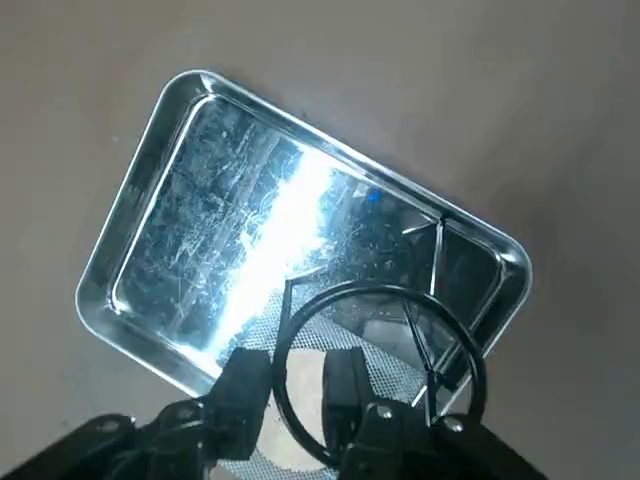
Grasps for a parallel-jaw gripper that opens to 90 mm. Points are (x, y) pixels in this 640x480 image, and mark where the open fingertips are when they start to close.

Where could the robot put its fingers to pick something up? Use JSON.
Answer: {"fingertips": [[267, 55], [269, 162]]}

